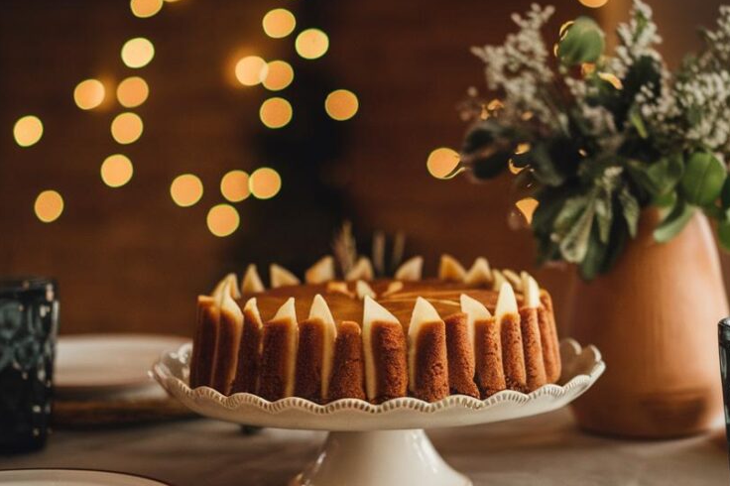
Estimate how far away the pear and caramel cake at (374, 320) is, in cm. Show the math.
Endpoints: (195, 334), (557, 327)
True size ~ 37.9 cm
Apparent size = sqrt((557 - 195)**2 + (334 - 327)**2) = 362 px
Focal length ~ 1120 px
Distance = focal length * true size / apparent size = 1120 * 37.9 / 362 = 117.3 cm
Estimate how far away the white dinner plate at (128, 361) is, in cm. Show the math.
Endpoints: (55, 347), (187, 341)
True size ~ 21.6 cm
Apparent size = sqrt((187 - 55)**2 + (347 - 341)**2) = 132 px
Distance = focal length * true size / apparent size = 1120 * 21.6 / 132 = 183.3 cm
